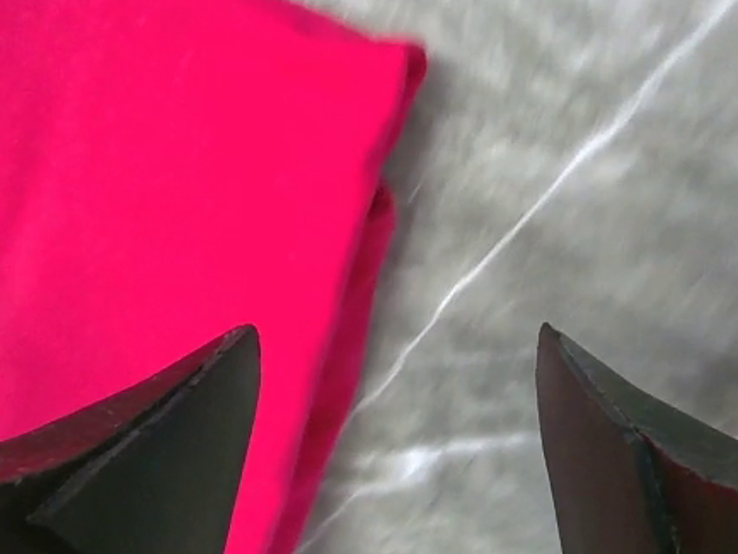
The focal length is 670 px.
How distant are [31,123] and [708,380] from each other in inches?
9.12

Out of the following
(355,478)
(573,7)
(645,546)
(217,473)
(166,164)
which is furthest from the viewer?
(355,478)

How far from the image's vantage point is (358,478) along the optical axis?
0.24 metres

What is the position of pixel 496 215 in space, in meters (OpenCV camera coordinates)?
(0.040, -0.019, 0.209)

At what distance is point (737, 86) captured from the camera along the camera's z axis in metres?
0.18

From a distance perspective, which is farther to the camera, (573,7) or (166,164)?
(166,164)

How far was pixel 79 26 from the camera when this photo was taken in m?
0.21

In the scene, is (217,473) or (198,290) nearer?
(217,473)

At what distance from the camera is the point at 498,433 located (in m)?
0.22

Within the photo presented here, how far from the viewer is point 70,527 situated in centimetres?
7.3

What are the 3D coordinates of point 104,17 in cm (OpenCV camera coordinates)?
(-8.2, -8.1, 21.2)

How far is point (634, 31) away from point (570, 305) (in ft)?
0.28

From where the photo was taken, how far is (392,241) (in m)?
0.22

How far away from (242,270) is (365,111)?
0.207 feet

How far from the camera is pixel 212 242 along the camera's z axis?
21.6 cm

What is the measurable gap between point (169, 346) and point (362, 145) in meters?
0.09

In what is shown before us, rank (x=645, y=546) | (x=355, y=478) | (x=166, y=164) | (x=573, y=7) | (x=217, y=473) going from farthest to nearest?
(x=355, y=478) → (x=166, y=164) → (x=573, y=7) → (x=217, y=473) → (x=645, y=546)

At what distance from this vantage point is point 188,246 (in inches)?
8.59

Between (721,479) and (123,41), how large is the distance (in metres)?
0.21

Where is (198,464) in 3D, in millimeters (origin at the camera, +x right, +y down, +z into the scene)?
(-28, 30, 112)

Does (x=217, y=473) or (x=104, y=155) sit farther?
(x=104, y=155)

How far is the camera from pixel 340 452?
0.24m

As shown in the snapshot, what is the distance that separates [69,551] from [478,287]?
159 mm
